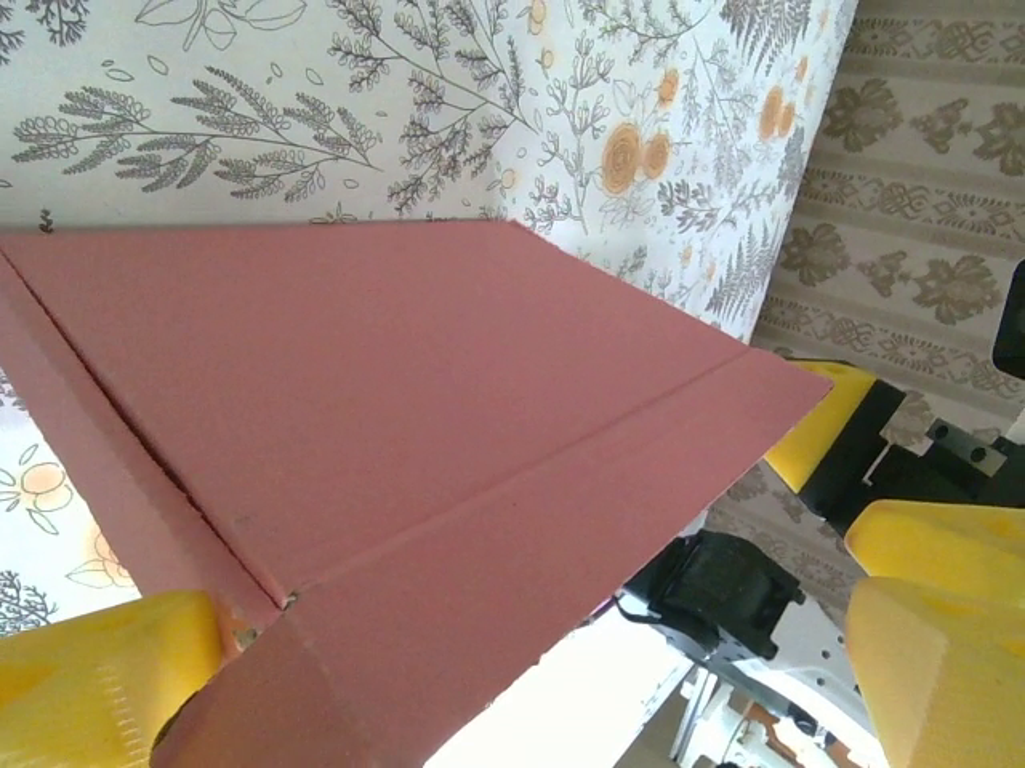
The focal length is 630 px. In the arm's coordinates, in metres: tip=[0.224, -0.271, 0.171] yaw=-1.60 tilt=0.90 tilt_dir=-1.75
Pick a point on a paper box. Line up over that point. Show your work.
Paper box: pixel (418, 436)
Going straight down, the gripper lands at: (446, 558)
Offset right in the image ≈ 0.020 m (measured parallel to the ground, though from here the point appears left of the landing spot)
Offset up in the image ≈ 0.001 m
Image right, in the arm's axes = (cos(yaw), sin(yaw)) = (cos(-1.60), sin(-1.60)) = (-0.029, -1.000)
Image up, in the arm's axes = (-sin(yaw), cos(yaw)) = (1.000, -0.029)
Move = offset right · image right + offset up · image up = 0.020 · (-0.029, -1.000) + 0.001 · (1.000, -0.029) = (0.000, -0.020) m
Target = tip + move = (0.224, -0.271) + (0.000, -0.020) = (0.224, -0.291) m
Length of the move = √(0.000² + (-0.020)²) = 0.02000 m
Lined up before moving (within 0.02 m)? 0.02000 ≥ 0.02, so no
